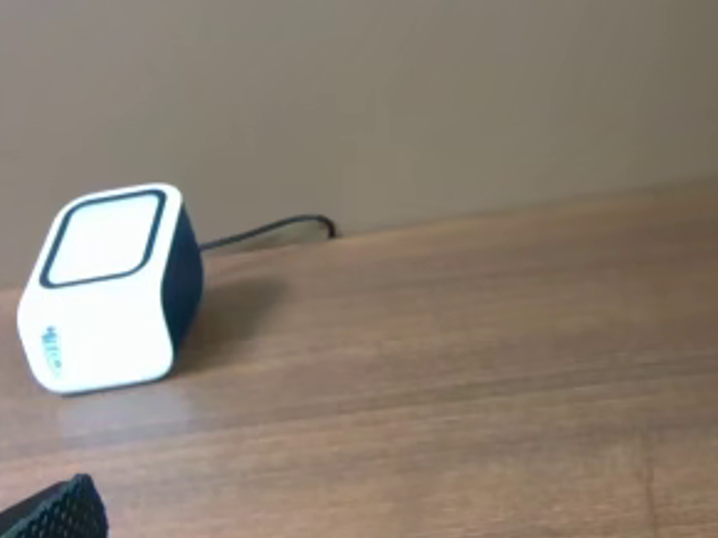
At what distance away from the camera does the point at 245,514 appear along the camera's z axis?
387mm

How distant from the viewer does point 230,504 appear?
0.397 m

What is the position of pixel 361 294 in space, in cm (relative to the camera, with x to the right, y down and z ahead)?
(0.4, 1.7, 55.0)

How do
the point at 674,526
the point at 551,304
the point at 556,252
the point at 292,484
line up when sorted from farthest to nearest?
1. the point at 556,252
2. the point at 551,304
3. the point at 292,484
4. the point at 674,526

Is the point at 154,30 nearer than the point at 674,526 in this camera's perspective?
No

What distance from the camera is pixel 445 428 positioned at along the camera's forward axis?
40.3cm

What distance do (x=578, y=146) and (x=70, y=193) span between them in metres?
0.393

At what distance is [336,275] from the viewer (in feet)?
1.907

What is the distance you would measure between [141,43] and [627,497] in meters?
0.453

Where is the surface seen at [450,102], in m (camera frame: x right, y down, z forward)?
(0.068, -0.122, 0.579)

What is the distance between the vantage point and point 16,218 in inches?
26.61

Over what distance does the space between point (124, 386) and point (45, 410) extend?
0.047 m

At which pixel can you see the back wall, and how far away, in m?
(349, 35), 0.567 m

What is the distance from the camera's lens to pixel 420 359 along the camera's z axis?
462 mm

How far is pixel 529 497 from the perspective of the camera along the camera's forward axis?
0.346 meters

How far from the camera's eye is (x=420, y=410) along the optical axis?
42.0 centimetres

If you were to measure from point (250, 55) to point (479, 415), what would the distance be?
1.054ft

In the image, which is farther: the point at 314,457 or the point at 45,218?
the point at 45,218
